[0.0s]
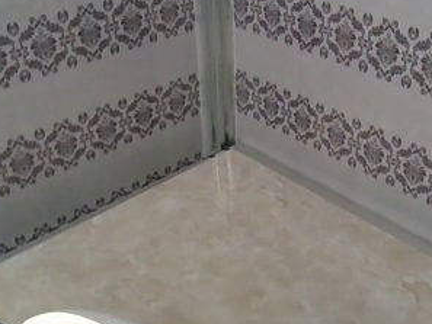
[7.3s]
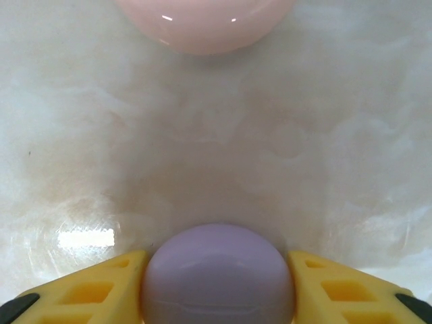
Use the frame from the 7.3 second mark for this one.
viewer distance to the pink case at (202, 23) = 0.057 m.
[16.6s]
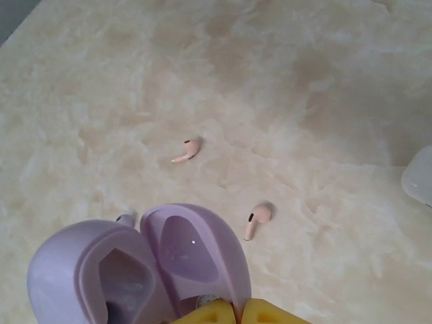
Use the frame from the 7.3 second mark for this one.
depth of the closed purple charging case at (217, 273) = 0.075 m.
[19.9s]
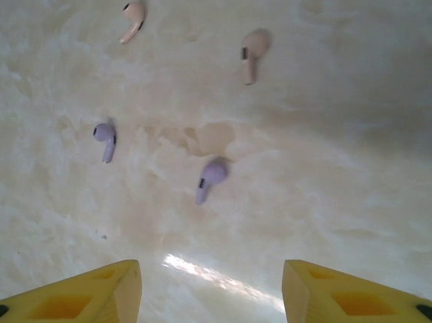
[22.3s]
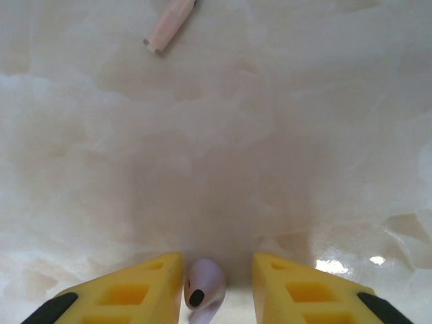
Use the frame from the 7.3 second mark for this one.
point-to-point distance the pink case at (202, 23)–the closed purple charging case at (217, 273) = 0.064 m.
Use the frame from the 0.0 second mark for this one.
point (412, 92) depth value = 0.627 m.
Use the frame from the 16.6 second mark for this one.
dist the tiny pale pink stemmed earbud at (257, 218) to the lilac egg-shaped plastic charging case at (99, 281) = 0.231 m.
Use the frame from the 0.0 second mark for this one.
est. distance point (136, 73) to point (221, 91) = 0.144 m.
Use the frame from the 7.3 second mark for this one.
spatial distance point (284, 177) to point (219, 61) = 0.041 m.
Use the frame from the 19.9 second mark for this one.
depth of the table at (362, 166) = 0.180 m.
